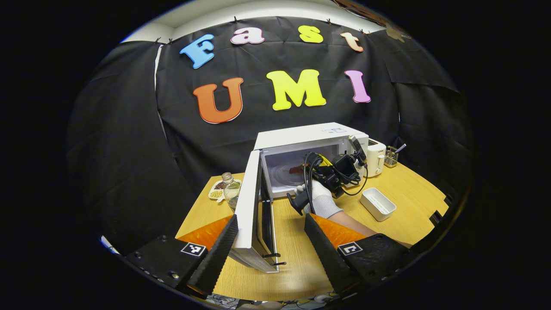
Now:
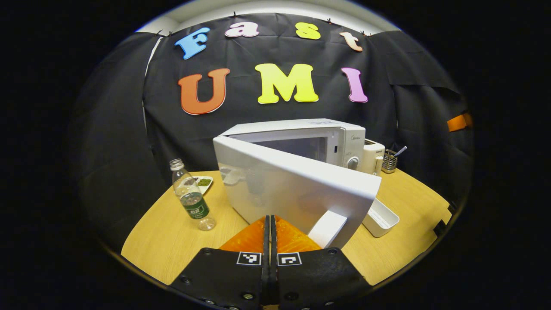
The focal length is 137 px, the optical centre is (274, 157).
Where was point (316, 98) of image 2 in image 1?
[324, 102]
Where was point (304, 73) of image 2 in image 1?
[312, 78]
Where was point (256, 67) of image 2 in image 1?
[268, 75]
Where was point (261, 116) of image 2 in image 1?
[277, 121]
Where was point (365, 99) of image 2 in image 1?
[368, 99]
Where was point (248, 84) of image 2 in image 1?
[262, 92]
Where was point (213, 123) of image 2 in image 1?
[233, 130]
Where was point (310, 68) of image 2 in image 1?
[316, 73]
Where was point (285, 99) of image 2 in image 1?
[297, 104]
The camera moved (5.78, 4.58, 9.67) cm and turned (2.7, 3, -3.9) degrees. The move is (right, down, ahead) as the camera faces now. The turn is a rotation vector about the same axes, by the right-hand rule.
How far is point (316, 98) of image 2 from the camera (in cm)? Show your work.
In image 1: (324, 102)
Lens distortion: too large to triangulate
Depth ≈ 69.4 cm
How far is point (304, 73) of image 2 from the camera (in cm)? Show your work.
In image 1: (312, 78)
Lens distortion: too large to triangulate
Depth ≈ 64.4 cm
